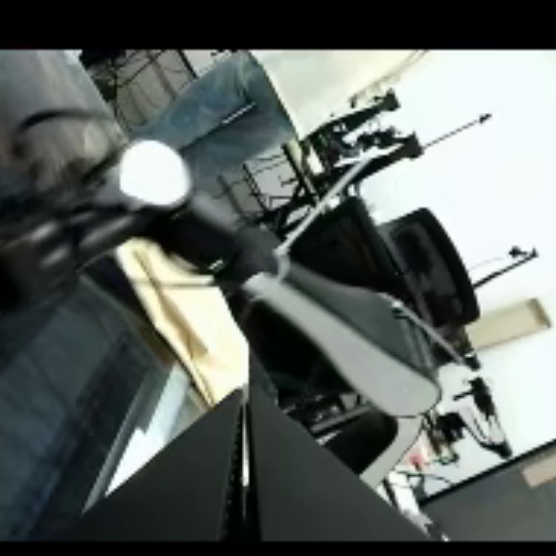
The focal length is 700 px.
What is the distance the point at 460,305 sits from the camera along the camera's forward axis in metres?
1.730

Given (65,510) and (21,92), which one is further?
(21,92)

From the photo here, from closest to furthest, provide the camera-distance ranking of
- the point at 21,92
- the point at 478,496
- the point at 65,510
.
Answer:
the point at 65,510 → the point at 21,92 → the point at 478,496

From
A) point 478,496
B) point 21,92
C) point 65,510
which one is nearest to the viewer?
point 65,510

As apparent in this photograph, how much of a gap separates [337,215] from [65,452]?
1.183 meters

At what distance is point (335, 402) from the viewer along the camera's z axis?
2055 millimetres

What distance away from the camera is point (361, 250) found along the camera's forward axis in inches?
68.53

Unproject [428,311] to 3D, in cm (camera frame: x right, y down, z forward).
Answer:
(36.5, 8.2, 172.8)

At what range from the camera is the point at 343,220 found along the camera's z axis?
175.0 cm

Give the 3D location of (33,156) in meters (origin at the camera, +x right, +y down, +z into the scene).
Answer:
(-0.298, -0.148, 0.849)

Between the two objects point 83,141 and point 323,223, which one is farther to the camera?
point 323,223

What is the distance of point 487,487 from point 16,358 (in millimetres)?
1254

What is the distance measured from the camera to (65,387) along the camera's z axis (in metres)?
0.728

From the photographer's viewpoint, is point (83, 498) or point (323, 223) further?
point (323, 223)

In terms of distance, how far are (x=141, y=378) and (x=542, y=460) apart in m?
1.092

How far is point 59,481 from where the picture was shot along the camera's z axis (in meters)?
0.658

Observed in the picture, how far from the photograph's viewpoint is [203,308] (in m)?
1.039

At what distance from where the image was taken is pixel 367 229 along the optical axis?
1.712 metres

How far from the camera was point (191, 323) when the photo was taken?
100.2 cm

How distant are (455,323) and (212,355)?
0.894m

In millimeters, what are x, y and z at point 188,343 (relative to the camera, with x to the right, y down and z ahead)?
(-130, 96, 1021)

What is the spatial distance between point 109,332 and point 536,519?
1.349 meters

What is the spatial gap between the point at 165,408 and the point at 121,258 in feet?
0.669
